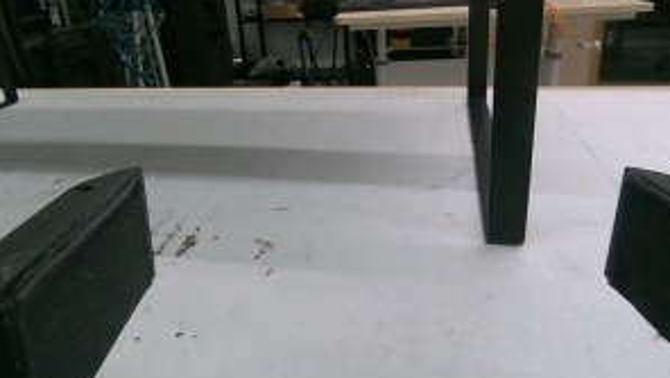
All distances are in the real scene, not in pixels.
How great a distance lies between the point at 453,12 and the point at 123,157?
111.2 cm

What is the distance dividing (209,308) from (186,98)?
31.5 centimetres

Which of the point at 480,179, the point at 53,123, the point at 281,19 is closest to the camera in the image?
the point at 480,179

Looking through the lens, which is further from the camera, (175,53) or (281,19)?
(281,19)

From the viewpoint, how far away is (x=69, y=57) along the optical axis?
1.80 meters

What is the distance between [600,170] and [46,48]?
191.4 cm

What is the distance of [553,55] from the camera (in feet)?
5.05

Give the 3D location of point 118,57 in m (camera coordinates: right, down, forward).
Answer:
(-0.965, -0.587, 2.151)

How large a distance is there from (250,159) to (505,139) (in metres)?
0.17

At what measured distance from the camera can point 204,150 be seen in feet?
1.05

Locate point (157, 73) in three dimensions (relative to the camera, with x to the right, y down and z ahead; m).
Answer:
(-0.872, -0.567, 2.373)

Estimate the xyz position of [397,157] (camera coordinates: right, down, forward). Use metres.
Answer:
(0.037, -0.019, 0.291)

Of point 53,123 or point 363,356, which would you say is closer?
point 363,356

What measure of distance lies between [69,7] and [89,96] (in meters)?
2.20

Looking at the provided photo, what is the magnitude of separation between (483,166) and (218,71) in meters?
2.41

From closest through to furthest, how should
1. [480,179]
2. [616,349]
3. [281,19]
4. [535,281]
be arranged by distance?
[616,349] < [535,281] < [480,179] < [281,19]

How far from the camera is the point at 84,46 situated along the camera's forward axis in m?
1.88

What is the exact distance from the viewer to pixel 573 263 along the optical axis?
0.614 feet

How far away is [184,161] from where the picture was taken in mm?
303

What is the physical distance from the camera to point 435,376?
143 mm

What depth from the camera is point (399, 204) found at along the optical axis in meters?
0.24

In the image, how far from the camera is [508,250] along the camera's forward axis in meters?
0.20

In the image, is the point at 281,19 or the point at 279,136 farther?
the point at 281,19
